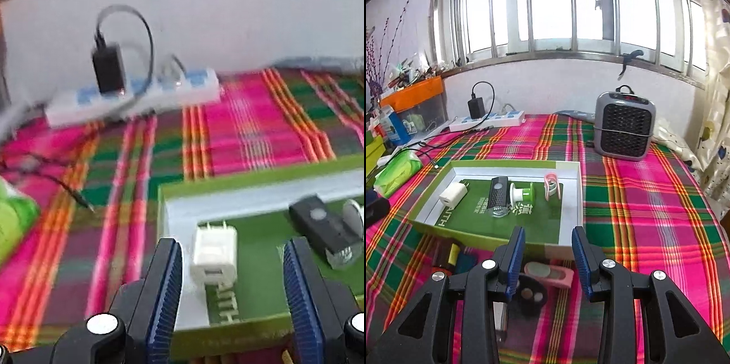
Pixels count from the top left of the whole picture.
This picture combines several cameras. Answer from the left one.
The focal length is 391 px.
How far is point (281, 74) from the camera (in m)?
0.616
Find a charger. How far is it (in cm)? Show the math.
Position in the image: (212, 250)
Opposite edges: (192, 253), (237, 255)
Apparent span = sqrt((237 - 192)**2 + (255 - 253)**2) = 45 px
True span ~ 3.1 cm
Depth = focal length * true span / apparent span = 391 * 3.1 / 45 = 26.9 cm
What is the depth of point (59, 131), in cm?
51.3
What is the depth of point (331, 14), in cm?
61.7
